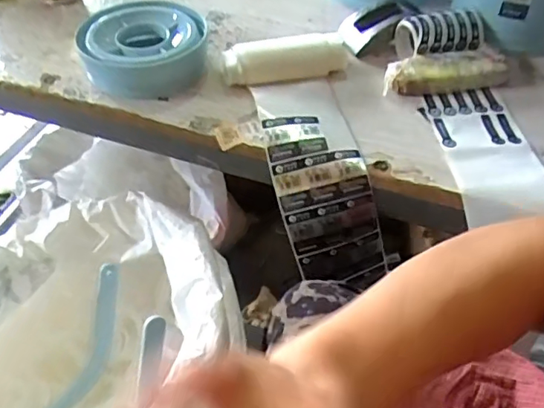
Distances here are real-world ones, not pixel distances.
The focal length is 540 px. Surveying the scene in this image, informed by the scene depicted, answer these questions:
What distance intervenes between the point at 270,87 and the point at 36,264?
33.9 cm

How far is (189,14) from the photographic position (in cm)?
69.0

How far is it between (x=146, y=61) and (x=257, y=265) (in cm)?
69.9

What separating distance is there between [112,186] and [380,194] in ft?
2.50

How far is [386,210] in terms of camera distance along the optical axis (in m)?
0.58

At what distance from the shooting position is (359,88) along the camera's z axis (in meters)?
0.66

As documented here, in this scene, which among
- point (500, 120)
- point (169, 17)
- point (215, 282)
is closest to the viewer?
point (215, 282)

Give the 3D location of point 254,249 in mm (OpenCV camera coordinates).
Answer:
(-42, 109, 1291)

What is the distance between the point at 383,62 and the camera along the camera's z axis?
69.5cm

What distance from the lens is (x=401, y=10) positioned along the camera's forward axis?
700 mm

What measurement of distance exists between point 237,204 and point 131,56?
667 millimetres

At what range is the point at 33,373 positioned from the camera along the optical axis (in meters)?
0.62

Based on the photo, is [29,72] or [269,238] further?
[269,238]

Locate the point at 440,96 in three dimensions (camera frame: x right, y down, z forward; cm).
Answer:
(20.0, -12.7, 63.8)

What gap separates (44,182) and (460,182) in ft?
2.32

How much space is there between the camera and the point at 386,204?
1.884ft

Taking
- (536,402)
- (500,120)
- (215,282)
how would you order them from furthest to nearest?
1. (500,120)
2. (215,282)
3. (536,402)

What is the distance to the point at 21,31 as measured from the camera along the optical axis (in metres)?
0.76

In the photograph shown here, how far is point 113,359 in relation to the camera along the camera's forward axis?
0.65 m

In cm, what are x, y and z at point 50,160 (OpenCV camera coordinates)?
(-39.2, -7.7, 96.2)

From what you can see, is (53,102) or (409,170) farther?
(53,102)

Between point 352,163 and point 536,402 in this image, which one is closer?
point 536,402

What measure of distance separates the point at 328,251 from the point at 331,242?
12 mm
